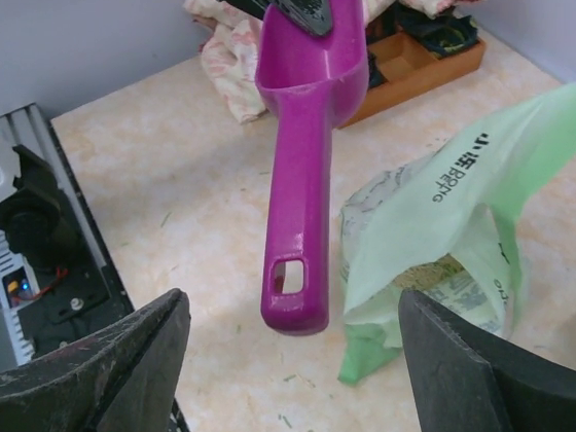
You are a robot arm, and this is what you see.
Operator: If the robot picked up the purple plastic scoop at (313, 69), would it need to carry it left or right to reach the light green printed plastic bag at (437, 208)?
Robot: Right.
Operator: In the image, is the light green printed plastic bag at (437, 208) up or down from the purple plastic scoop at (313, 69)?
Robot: Down.
